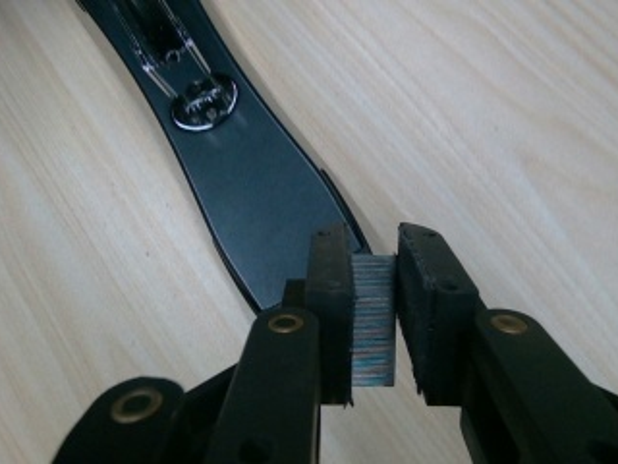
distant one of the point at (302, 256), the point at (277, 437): the point at (302, 256)
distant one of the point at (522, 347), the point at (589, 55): the point at (589, 55)
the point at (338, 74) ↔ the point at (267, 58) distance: 3 centimetres
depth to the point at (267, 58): 19 centimetres
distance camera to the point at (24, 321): 18 centimetres
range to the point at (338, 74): 18 centimetres
